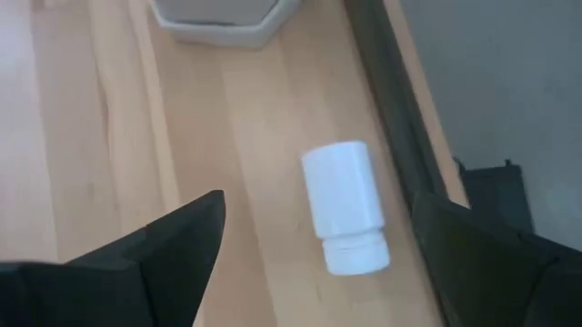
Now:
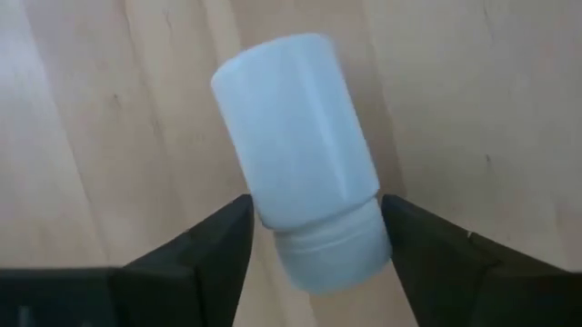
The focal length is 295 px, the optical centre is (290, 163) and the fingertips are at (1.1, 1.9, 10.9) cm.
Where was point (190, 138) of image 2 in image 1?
[136, 214]
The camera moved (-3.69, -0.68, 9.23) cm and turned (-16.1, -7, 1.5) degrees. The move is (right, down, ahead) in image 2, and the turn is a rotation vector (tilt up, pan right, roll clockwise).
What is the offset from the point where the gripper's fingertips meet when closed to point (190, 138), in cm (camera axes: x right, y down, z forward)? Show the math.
In image 1: (136, 214)
Lens distortion: small
With the camera's turn undone = (136, 214) rotated by (16.1, 7, -1.5) degrees = (181, 133)
Parallax in x = 181 - 190 = -9 px, too small to triangulate
Depth by eye ≈ 12.4 cm
Right of the camera = (x - centre x) × depth / focal length = (190 - 290) × 12.4 / 295 = -4.2 cm
Down from the camera = (y - centre y) × depth / focal length = (138 - 163) × 12.4 / 295 = -1.1 cm
From the fingertips = (right, down, depth) - fingertips = (-4.2, -1.1, 12.4) - (1.1, 1.9, 10.9) = (-5.3, -3.0, 1.5) cm
Between the fingers? no
